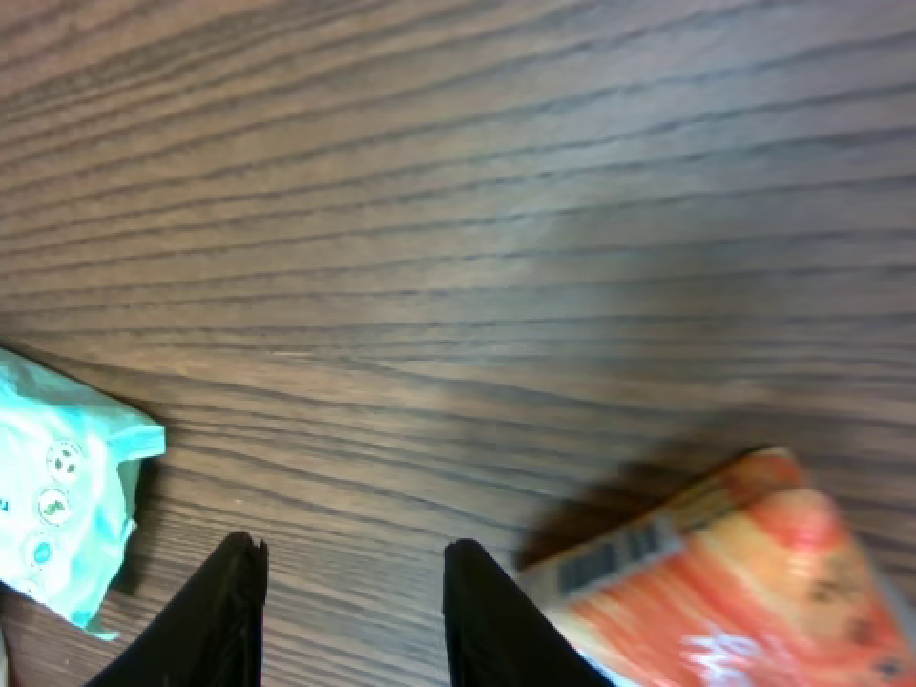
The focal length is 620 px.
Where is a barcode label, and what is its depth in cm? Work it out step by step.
Position in the image: (644, 542)
Edge pixels: (557, 585), (671, 528)
Size in the image = √((671 − 557)² + (585 − 528)²) = 127 px
Real size ≈ 2.9 cm
Distance from the camera = focal length × real size ÷ size in the image = 620 × 2.9 ÷ 127 = 14.2 cm
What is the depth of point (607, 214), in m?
0.144
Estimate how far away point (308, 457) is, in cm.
18.2
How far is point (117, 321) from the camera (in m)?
0.202
